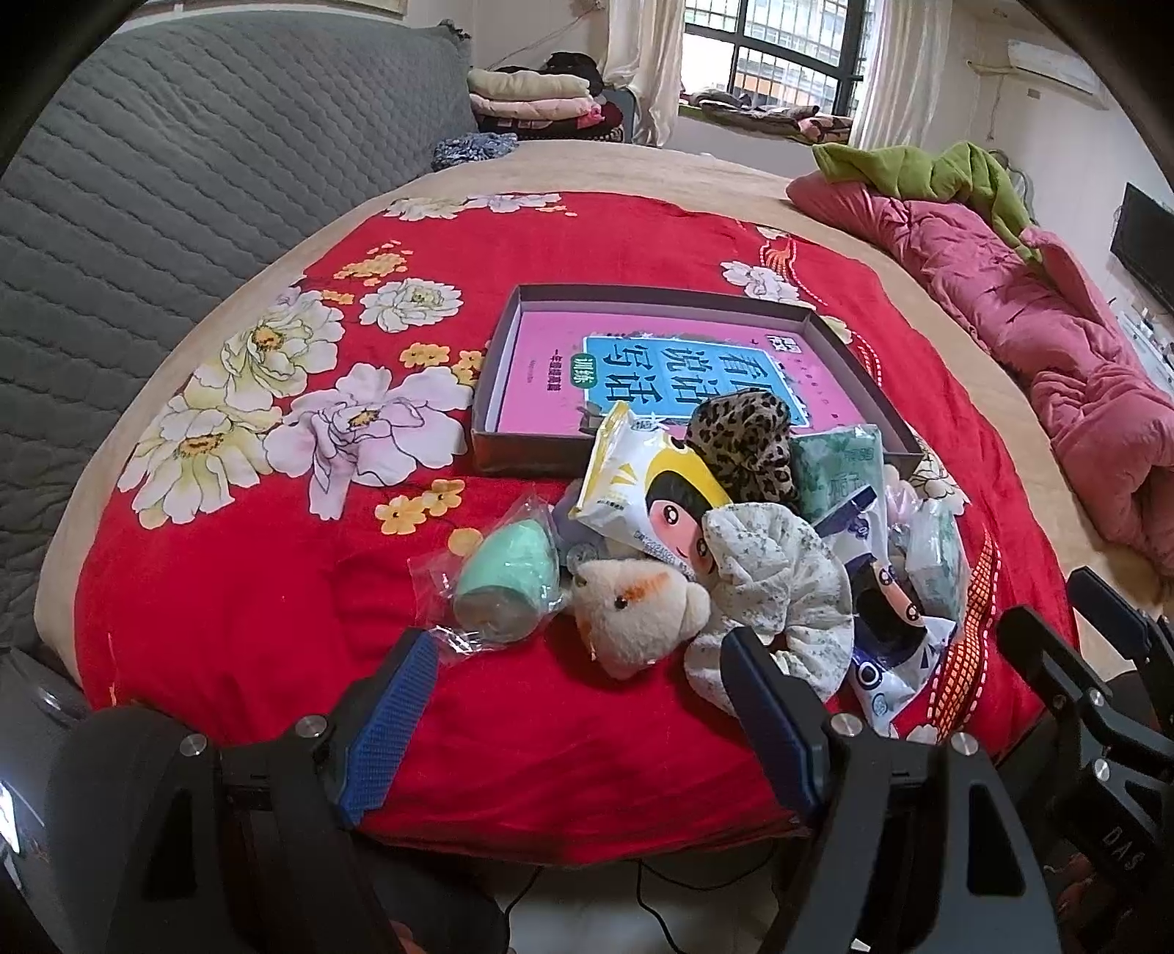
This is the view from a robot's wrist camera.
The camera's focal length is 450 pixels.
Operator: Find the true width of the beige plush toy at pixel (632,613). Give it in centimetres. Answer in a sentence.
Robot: The span of the beige plush toy at pixel (632,613) from edge to edge is 5 cm.
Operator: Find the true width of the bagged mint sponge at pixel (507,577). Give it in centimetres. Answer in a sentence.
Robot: The span of the bagged mint sponge at pixel (507,577) from edge to edge is 6 cm.
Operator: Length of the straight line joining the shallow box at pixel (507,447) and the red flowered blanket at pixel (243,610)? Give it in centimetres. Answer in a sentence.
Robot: The distance of the shallow box at pixel (507,447) from the red flowered blanket at pixel (243,610) is about 17 cm.
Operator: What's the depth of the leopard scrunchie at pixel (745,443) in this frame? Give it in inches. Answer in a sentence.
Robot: The leopard scrunchie at pixel (745,443) is at a depth of 8 in.
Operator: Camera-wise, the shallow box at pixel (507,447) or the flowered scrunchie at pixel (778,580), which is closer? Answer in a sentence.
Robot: Looking at the shallow box at pixel (507,447) and the flowered scrunchie at pixel (778,580), the camera sits closer to the flowered scrunchie.
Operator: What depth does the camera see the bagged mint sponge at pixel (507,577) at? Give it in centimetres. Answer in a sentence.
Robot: The bagged mint sponge at pixel (507,577) lies at roughly 18 cm from the camera.
